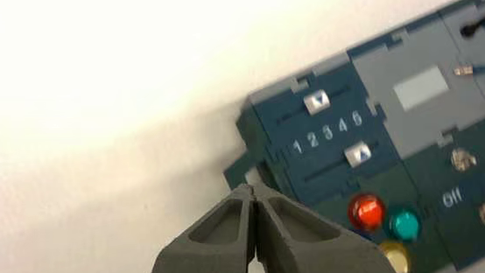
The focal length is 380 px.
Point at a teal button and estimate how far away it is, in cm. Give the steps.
Location: (404, 223)
Edges: (390, 225), (419, 225)
Span in pixels = 419 - 390 = 29 px
Real span ~ 2.5 cm
Depth = focal length * real span / span in pixels = 380 * 2.5 / 29 = 32.8 cm
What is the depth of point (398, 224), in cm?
31.8
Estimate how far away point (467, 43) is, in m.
0.351
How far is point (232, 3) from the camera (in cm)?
42.9
